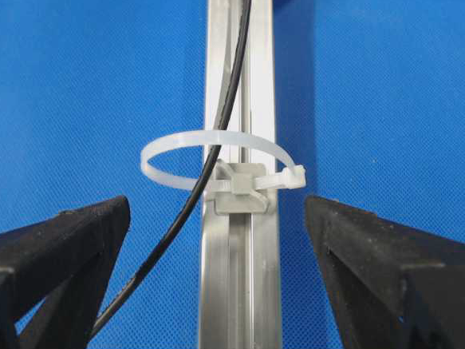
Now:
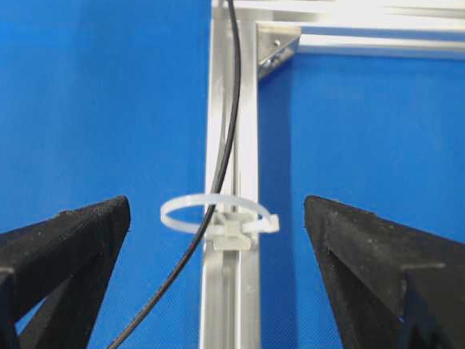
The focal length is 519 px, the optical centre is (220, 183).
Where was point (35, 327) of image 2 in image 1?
on the gripper
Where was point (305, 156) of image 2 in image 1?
[332, 95]
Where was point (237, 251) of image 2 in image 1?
[248, 215]
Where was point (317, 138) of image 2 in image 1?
[348, 72]
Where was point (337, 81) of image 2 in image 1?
[372, 0]
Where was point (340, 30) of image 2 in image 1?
out of view
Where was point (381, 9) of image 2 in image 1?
out of view
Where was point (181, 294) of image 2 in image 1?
[174, 271]
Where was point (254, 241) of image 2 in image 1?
[271, 201]
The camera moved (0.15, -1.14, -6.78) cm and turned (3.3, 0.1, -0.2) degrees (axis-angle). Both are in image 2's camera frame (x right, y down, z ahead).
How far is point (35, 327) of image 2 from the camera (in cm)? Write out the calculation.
Match in image 1: it moves with the camera, so can't triangulate
Depth by eye ≈ 12.2 cm
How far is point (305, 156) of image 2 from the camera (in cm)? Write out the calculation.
Match in image 1: (332, 95)
Lens distortion: small
Corrected for the turn = (332, 95) rotated by (-3.3, -0.1, 0.2) degrees = (330, 126)
Parallax in y = 126 - 156 = -30 px
Pixels from centre = 126 - 183 = -57 px
Depth = (focal length · move down - pixels from centre · move ahead) / parallax = (519 · (-1.14) - (-57) · (-6.78)) / (-30) = (-591.66 - 386.46) / (-30) = -978.12 / (-30) = 32.6 cm
